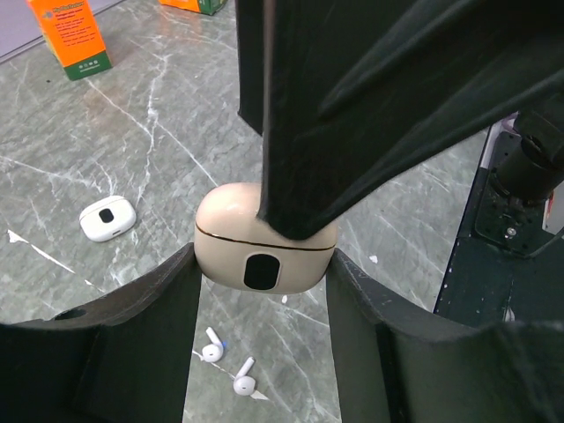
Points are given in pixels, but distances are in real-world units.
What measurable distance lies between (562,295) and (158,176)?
46.4cm

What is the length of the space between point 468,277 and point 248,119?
311mm

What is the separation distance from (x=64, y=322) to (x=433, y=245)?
0.381m

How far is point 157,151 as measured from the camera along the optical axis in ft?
1.466

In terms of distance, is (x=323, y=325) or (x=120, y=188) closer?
(x=323, y=325)

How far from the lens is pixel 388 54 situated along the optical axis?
0.213 feet

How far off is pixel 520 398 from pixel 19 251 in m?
0.438

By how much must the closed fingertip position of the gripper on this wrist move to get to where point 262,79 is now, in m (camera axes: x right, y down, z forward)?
(-0.002, -0.077, 0.003)

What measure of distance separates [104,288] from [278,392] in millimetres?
194

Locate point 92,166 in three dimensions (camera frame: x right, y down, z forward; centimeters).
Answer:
(-23.5, -5.9, 42.7)

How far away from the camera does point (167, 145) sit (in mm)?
453

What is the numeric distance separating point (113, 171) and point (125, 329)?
1.313 feet

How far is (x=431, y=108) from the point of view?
7.4cm

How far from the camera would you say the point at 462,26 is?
0.065 meters

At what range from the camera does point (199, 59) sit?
0.570m

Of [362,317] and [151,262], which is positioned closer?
[362,317]

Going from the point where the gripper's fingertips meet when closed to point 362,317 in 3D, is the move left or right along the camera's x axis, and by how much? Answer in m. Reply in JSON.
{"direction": "right", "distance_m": 0.026}

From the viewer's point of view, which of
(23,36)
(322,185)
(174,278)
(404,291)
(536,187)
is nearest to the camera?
(322,185)

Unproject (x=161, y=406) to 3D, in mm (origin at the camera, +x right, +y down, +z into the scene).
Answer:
(-33, 53, 95)

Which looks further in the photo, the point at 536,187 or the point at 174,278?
the point at 536,187

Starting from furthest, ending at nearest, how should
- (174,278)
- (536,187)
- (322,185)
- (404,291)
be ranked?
1. (536,187)
2. (404,291)
3. (174,278)
4. (322,185)

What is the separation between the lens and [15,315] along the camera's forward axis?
0.318 m

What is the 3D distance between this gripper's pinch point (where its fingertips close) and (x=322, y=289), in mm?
212

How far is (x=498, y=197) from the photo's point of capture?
415 millimetres

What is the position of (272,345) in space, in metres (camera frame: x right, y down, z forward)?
(-0.007, 0.121, 0.314)

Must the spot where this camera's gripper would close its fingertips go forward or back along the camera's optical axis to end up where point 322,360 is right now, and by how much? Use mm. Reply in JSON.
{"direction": "forward", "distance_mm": 159}

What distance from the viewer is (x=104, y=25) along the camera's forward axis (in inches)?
24.32
